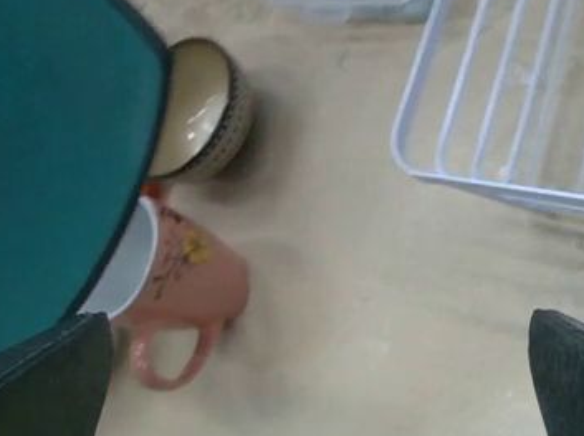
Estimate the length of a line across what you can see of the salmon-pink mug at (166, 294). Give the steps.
True size ~ 8.5 cm
Opposite edges: (130, 355), (205, 230)
Size in the image = sqrt((205 - 130)**2 + (355 - 230)**2) = 146 px
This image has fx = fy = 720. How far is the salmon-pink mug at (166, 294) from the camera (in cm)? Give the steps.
Depth = focal length * true size / size in the image = 720 * 8.5 / 146 = 41.9 cm
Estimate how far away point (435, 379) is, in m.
0.397
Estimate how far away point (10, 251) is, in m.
0.265
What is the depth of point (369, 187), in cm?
47.0
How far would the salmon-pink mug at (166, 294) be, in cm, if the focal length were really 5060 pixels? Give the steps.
Depth = focal length * true size / size in the image = 5060 * 8.5 / 146 = 294.6 cm
